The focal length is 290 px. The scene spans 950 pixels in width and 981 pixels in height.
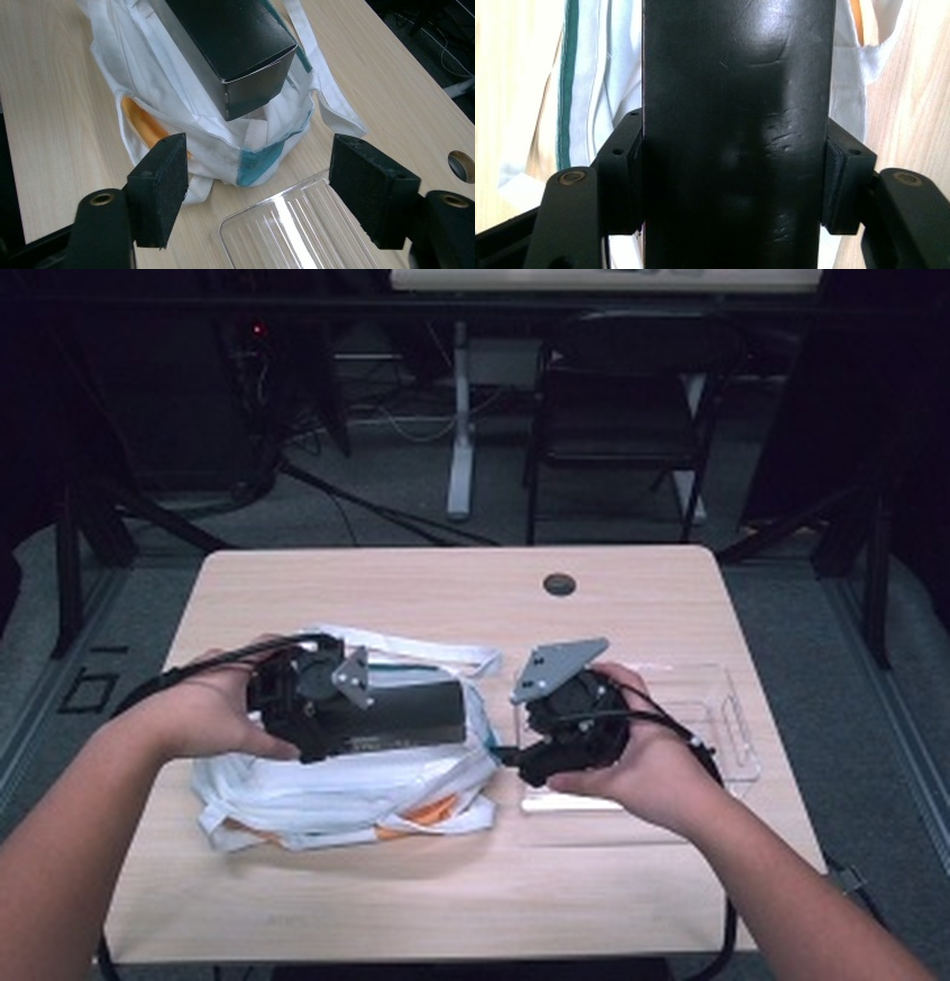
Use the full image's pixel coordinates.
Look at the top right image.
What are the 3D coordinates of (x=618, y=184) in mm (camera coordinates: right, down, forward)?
(-25, 13, 76)

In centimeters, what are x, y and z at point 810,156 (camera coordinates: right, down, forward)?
(2.9, 0.7, 8.4)

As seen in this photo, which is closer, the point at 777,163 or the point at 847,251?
the point at 777,163

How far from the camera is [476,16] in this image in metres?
0.293

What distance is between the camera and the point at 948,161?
8.38 inches

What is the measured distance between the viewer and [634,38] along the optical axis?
0.206 meters

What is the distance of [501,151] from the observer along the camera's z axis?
0.308m

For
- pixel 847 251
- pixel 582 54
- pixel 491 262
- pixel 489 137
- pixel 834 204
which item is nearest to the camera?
pixel 491 262

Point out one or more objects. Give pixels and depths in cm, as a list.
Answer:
- box (739, 102): 8.2 cm

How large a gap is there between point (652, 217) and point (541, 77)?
265mm

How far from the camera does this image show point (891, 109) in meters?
0.217

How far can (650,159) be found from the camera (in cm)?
8.5

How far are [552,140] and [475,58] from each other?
12.8 centimetres

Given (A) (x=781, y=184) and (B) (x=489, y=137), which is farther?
(B) (x=489, y=137)

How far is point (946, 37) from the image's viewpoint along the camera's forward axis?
0.204m

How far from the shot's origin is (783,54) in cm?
7.9

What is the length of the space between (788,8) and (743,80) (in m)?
0.023

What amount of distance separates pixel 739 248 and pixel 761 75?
0.052m
